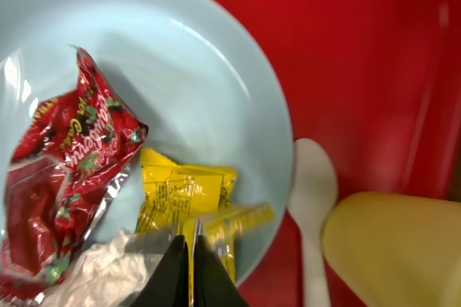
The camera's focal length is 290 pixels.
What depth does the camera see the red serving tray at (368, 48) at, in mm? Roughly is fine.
The camera is separated from the red serving tray at (368, 48) by 175 millimeters.
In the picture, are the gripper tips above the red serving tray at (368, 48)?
No.
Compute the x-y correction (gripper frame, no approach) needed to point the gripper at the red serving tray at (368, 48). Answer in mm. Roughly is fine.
The in-plane displacement from the gripper axis to the red serving tray at (368, 48) amounts to 108 millimeters to the right and 51 millimeters up.
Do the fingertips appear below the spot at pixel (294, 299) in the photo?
No.
